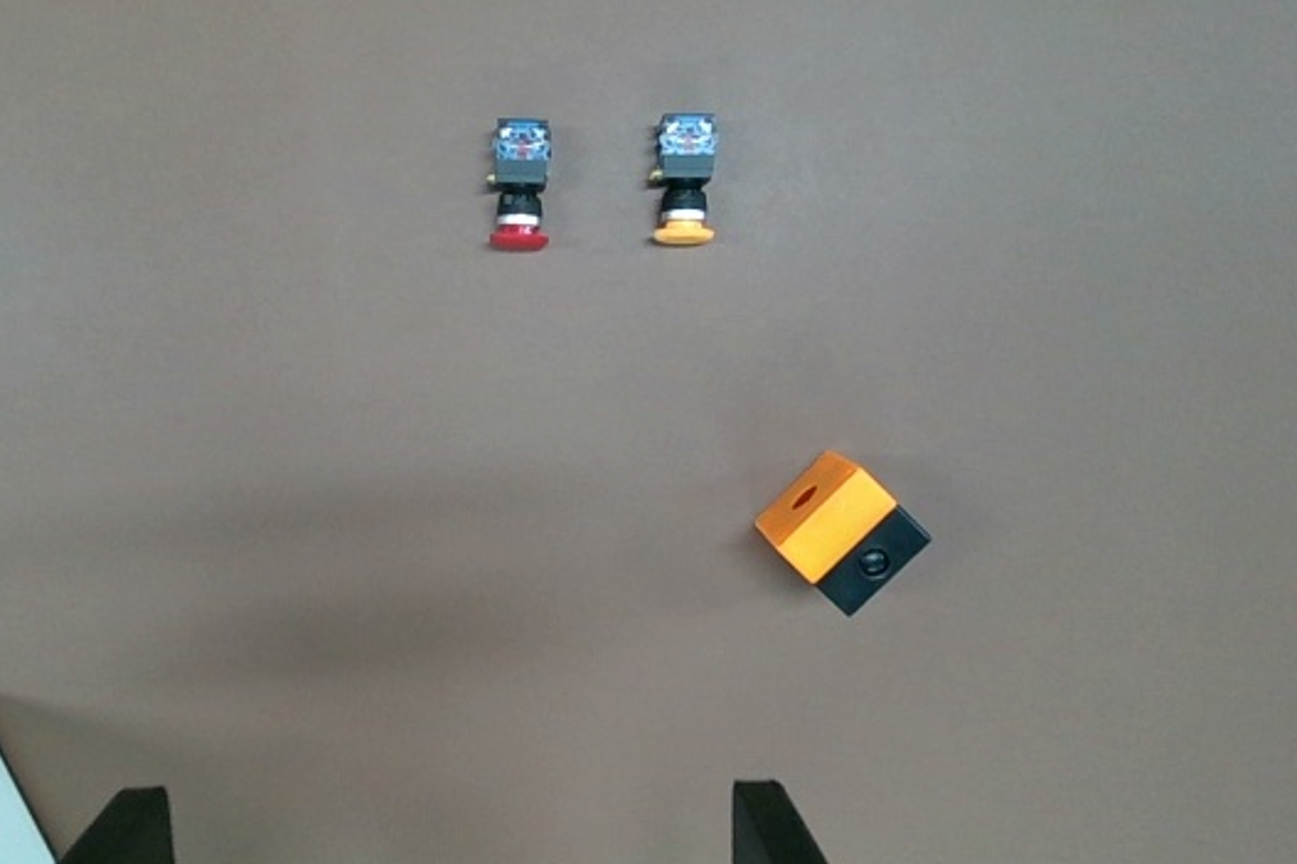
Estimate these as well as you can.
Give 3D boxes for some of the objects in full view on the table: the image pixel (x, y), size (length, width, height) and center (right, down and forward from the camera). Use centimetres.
yellow push button switch: [835, 503]; [7.0, 3.8, 7.6]; [10.9, 5.1, 64.0] cm
orange and black block: [835, 525]; [7.5, 7.1, 7.6]; [11.8, 6.1, 64.2] cm

